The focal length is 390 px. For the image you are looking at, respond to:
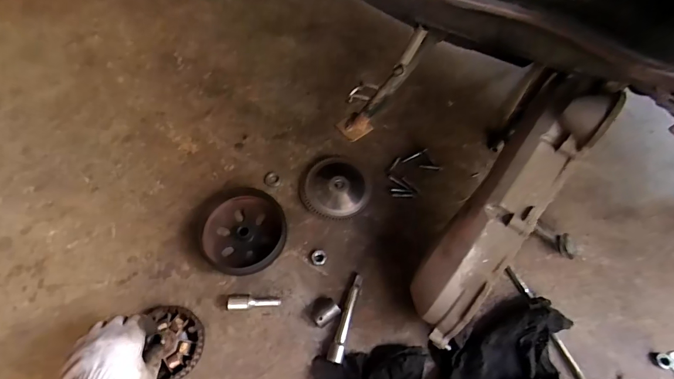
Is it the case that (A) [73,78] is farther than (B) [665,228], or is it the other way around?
(A) [73,78]

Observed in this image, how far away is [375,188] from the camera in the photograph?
2.216 ft

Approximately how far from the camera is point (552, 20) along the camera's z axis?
369 millimetres

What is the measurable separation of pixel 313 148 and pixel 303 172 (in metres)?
0.054

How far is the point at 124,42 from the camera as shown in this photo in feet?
2.758

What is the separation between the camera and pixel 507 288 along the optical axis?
2.035 feet

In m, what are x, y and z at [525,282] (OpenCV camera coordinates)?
(0.293, 0.145, 0.618)

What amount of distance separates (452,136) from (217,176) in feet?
1.422

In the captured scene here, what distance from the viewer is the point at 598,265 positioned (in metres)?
0.628

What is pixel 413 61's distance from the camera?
53.3cm

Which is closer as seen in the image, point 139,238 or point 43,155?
point 139,238

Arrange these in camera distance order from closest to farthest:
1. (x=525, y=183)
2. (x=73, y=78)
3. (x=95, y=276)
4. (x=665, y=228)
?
(x=525, y=183) < (x=95, y=276) < (x=665, y=228) < (x=73, y=78)

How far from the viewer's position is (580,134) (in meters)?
0.403

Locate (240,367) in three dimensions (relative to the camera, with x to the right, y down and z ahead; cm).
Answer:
(-13.6, 25.0, 55.1)

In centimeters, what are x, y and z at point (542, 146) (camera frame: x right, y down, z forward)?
(22.3, -4.6, 43.2)

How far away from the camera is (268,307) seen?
1.941 ft

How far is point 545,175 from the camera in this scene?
1.410 feet

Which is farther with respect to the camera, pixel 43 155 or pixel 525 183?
pixel 43 155

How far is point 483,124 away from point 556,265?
0.940 ft

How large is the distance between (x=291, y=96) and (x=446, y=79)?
1.034 feet

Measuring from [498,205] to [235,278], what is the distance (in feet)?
1.297

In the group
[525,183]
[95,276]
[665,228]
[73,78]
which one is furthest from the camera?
[73,78]

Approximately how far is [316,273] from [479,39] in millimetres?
400
